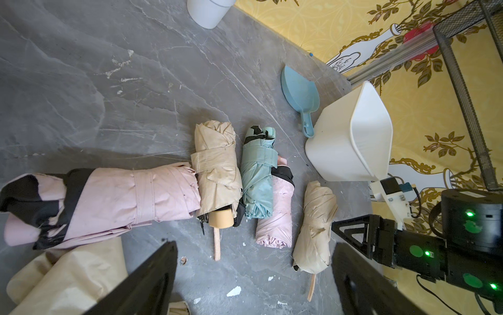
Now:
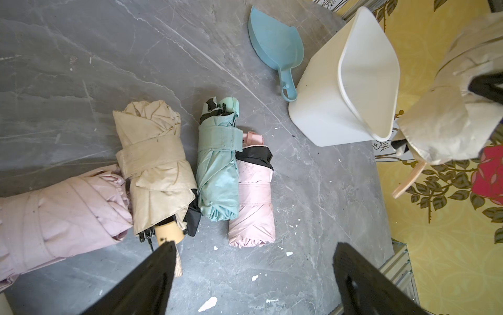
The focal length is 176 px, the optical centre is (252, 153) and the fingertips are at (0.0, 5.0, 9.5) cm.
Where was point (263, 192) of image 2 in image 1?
[287, 202]
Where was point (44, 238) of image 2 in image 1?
[155, 202]
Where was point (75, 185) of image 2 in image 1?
[171, 170]
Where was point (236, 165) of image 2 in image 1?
[271, 178]
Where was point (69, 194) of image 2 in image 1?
[169, 175]
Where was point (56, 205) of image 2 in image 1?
[163, 181]
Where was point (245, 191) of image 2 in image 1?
[274, 199]
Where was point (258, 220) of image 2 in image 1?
[282, 224]
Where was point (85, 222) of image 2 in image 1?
[177, 197]
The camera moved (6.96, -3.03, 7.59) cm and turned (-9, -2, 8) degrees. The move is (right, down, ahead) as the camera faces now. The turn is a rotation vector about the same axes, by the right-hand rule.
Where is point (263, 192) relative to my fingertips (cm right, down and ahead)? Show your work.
In image 1: (287, 202)
Lens distortion: small
Without the rotation = (287, 202) rotated by (9, 2, -8) degrees = (297, 168)
Shift in x = 297 − 263 = 34 px
Pixels from centre = 297 − 252 = 45 px
Depth = (focal length × move right − pixels from centre × move ahead) / shift = (176 × 6.96 − 45 × 7.59) / 34 = (1224.96 − 341.55) / 34 = 883.41 / 34 = 26.0 cm
Right of the camera ≈ 1.6 cm
Down from the camera ≈ 5.3 cm
Offset = (right, down, depth) − fingertips = (1.6, 5.3, 26.0) − (0.0, 5.0, 9.5) = (1.6, 0.3, 16.5) cm
Would the fingertips close on that exact spot? no
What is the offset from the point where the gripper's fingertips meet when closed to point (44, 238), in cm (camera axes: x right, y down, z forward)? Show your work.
In image 1: (155, 202)
Lens distortion: small
Without the rotation = (155, 202) rotated by (9, 2, -8) degrees = (172, 185)
Shift in x = 172 − 44 = 128 px
Pixels from centre = 172 − 252 = -80 px
Depth = (focal length × move right − pixels from centre × move ahead) / shift = (176 × 6.96 − (-80) × 7.59) / 128 = (1224.96 − (-607.2)) / 128 = 1832.16 / 128 = 14.3 cm
Right of the camera ≈ -17.0 cm
Down from the camera ≈ 6.5 cm
Offset = (right, down, depth) − fingertips = (-17.0, 6.5, 14.3) − (0.0, 5.0, 9.5) = (-17.0, 1.5, 4.8) cm
Would the fingertips close on that exact spot? no
